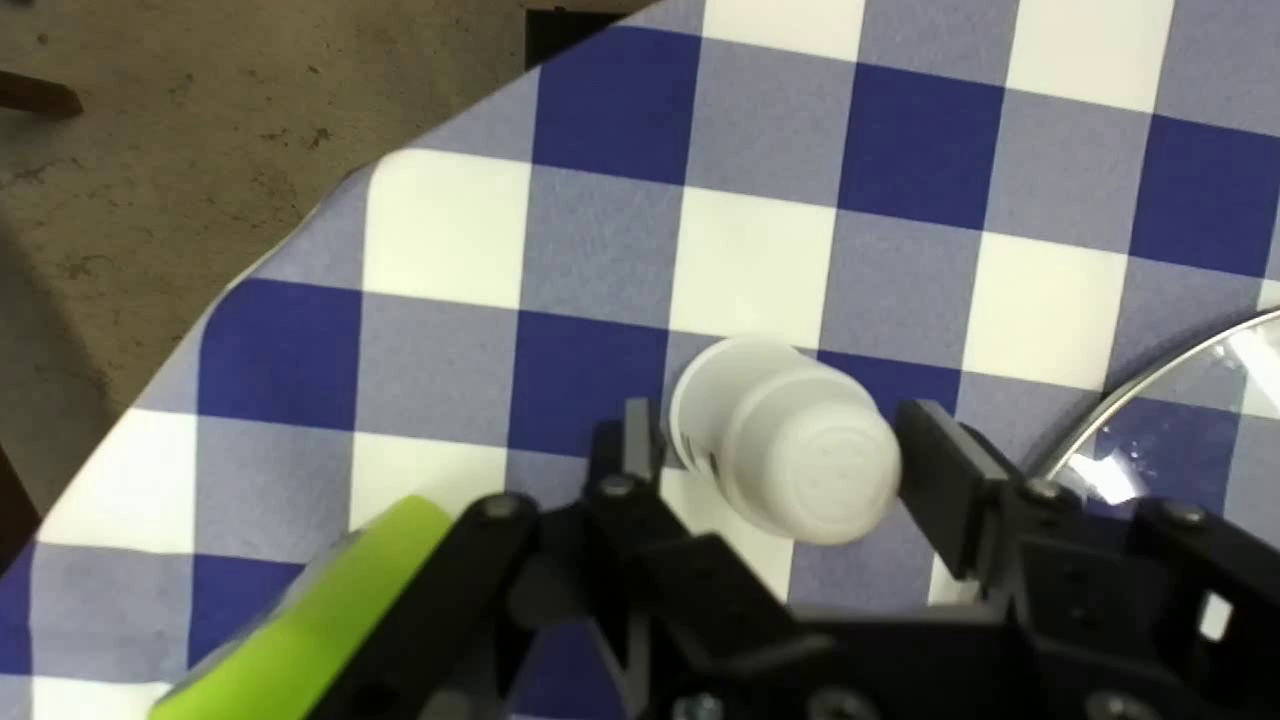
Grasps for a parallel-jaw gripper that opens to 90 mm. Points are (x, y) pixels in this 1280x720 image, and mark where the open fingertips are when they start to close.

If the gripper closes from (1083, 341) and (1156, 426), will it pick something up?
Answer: Yes

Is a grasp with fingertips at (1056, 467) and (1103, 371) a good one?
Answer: No

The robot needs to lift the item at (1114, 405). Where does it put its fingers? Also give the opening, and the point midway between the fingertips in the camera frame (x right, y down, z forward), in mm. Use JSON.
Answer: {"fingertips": [[1101, 344], [1147, 416]], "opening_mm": 26, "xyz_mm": [140, 5, 213]}

